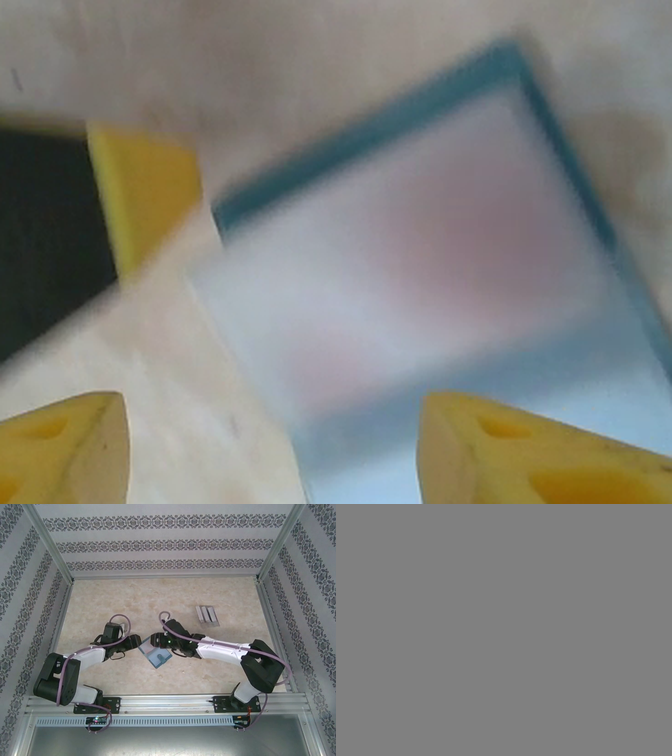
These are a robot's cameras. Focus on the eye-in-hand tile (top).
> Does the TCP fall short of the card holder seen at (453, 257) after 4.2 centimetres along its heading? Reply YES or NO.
YES
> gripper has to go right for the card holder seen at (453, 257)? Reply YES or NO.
YES
